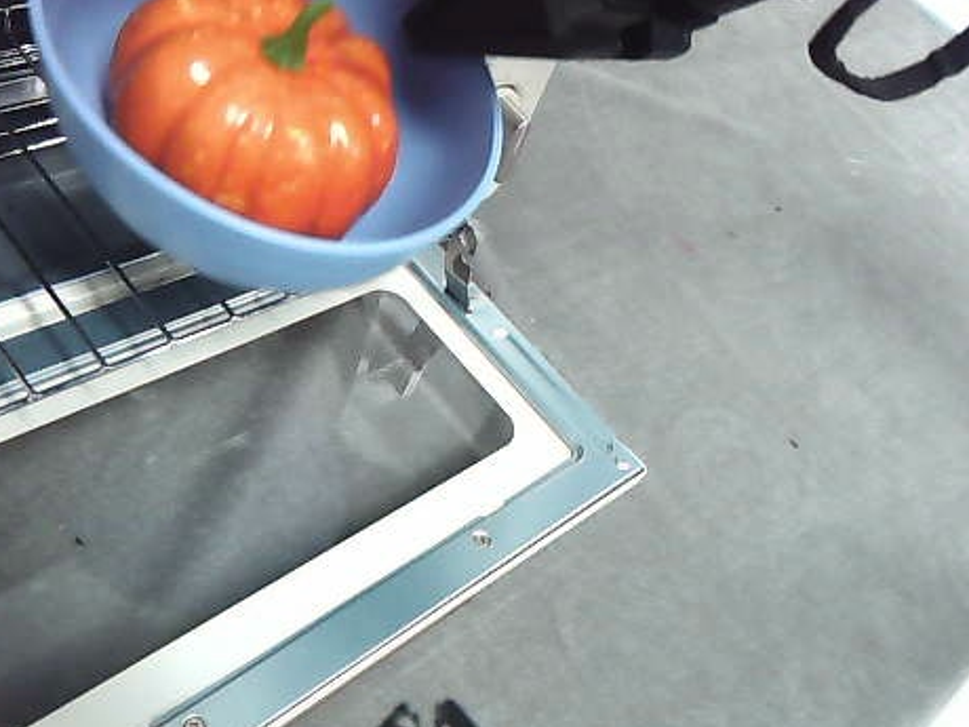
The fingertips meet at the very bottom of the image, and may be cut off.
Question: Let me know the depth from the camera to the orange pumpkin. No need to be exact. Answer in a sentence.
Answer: It's roughly 256 millimetres from the lens.

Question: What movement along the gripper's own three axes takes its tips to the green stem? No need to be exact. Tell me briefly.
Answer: Estimate: 38 millimetres left, 97 millimetres up and 175 millimetres forward.

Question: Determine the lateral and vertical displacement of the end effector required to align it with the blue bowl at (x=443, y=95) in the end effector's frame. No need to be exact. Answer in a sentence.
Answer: The alignment correction needed for the blue bowl at (x=443, y=95) in the gripper's frame is 5 millimetres right and 86 millimetres up.

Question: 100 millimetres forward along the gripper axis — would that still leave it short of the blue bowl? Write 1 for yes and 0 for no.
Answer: 1

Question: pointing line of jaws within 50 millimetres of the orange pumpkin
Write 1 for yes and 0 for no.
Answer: 0

